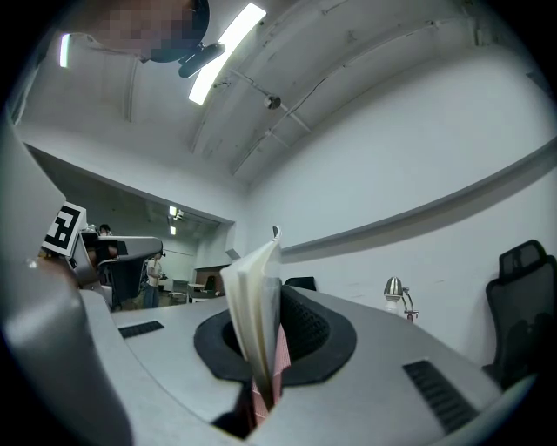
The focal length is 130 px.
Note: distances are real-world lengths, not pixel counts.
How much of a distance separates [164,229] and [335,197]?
7110mm

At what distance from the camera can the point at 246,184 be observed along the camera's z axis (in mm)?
2843

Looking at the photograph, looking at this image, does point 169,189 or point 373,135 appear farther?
point 169,189

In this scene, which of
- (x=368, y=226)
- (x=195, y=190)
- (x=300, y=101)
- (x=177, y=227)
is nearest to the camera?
(x=368, y=226)

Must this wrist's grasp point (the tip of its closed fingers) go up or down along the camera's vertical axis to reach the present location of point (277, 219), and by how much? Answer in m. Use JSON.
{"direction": "up", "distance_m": 0.090}

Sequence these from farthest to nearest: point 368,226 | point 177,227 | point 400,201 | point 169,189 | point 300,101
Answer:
1. point 177,227
2. point 169,189
3. point 300,101
4. point 368,226
5. point 400,201

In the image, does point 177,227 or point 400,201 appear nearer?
point 400,201

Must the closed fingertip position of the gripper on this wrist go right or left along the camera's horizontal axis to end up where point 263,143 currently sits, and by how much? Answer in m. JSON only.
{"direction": "left", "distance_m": 0.274}

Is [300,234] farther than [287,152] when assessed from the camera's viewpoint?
No

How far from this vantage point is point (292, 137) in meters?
1.841

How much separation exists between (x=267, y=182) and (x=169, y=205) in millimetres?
1737

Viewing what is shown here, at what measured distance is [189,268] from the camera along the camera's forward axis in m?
5.438

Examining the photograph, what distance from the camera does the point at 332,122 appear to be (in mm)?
1408

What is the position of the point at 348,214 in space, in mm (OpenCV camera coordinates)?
(560, -59, 1005)

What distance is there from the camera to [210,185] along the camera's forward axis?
2.231 m

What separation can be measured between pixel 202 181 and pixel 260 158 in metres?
1.156

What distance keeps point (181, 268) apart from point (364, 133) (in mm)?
7567

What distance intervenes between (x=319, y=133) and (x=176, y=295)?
602.4 cm

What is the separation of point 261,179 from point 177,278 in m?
6.138

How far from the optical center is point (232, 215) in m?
2.378

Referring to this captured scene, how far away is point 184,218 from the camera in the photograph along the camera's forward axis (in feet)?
13.813

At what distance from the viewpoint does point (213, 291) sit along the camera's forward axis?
8.842 ft

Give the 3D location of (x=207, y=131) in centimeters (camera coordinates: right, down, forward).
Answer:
(-120.8, -149.6, 177.0)

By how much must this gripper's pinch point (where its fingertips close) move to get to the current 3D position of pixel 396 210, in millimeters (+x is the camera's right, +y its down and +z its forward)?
(804, -132, 621)

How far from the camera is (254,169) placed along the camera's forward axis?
2.515 m

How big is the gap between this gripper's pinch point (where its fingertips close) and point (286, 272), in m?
1.515

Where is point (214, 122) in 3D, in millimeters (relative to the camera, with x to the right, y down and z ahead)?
(-1025, -1554, 1635)
